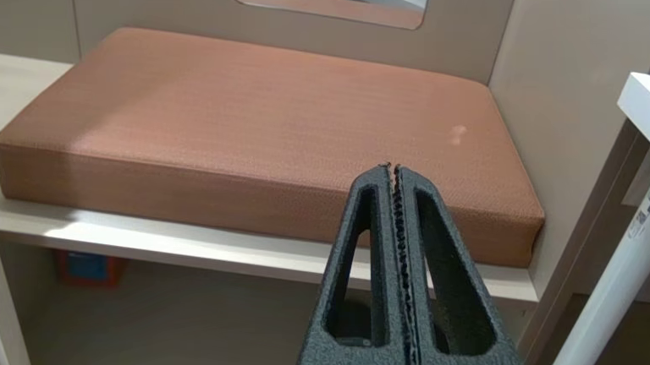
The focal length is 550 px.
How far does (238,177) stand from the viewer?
66.3 cm

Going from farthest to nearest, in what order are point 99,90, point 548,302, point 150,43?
1. point 150,43
2. point 99,90
3. point 548,302

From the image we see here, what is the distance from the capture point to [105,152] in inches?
25.95

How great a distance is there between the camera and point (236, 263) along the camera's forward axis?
26.06 inches

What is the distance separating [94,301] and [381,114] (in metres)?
0.626

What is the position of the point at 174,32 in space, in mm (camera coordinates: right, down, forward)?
(-274, -272, 1019)

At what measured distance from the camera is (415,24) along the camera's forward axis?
3.286ft

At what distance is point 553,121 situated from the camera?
70.3 centimetres

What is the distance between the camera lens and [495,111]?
35.88 inches

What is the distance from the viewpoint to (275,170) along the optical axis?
672 millimetres

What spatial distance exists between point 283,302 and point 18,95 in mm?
585

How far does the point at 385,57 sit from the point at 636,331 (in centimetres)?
81.8

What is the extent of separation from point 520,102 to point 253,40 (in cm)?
49.0

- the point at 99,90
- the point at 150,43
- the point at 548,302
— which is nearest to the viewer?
the point at 548,302

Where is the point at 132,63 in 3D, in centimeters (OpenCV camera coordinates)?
(-29.8, -18.2, 86.3)

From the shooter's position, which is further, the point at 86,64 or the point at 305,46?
the point at 305,46

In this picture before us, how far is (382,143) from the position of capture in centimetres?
76.3

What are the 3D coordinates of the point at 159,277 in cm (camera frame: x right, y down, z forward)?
(-32.5, 18.8, 107.0)

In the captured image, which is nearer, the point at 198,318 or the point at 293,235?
the point at 293,235

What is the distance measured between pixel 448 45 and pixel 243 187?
1.772ft

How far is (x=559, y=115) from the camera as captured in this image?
694 millimetres

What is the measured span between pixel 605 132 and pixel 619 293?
0.170m
